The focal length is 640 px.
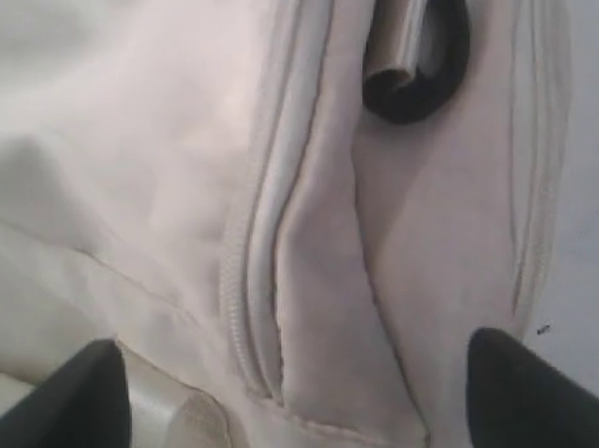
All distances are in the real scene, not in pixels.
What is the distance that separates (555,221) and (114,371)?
0.281 meters

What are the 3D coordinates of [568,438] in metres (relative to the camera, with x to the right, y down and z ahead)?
(0.033, 0.027, 0.082)

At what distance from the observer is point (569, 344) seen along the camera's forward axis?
12.84 inches

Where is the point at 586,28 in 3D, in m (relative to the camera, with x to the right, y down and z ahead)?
(0.159, -0.109, 0.362)

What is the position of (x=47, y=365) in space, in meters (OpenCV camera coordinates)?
(-0.107, 0.060, 0.274)

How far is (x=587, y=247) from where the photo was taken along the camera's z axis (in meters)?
0.336

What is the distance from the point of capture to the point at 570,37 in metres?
0.362

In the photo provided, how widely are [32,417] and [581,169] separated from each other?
1.048 feet

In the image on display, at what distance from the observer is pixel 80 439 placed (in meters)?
0.098

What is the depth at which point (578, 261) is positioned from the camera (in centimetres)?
33.5

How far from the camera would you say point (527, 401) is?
0.307ft

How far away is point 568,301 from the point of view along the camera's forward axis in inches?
13.02

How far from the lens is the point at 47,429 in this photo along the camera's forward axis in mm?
88

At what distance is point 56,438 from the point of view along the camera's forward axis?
9.0cm
